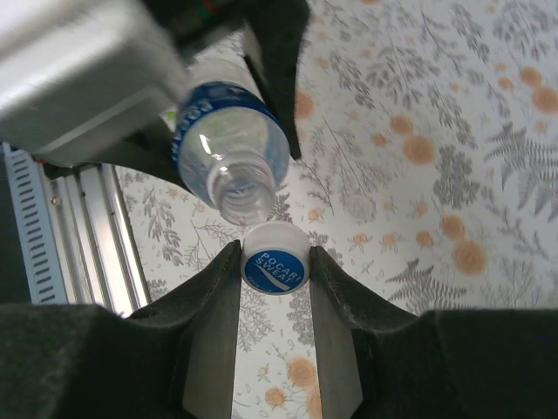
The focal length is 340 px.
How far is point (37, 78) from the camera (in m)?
0.063
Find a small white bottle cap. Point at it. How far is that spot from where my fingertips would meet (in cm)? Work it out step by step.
Where the fingertips would meet: at (276, 252), depth ~ 14.9 cm
Small white bottle cap: at (275, 246), depth ~ 13.3 cm
Forward = object depth - fingertip depth = 13.3 - 14.9 = -1.6 cm
Right of the fingertips ~ 0.0 cm
Down from the fingertips ~ -0.4 cm
Total distance = sqrt(forward**2 + right**2 + down**2) = sqrt((-1.6)**2 + 0.0**2 + (-0.4)**2) = 1.6 cm
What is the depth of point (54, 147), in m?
0.077
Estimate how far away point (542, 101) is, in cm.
46.2
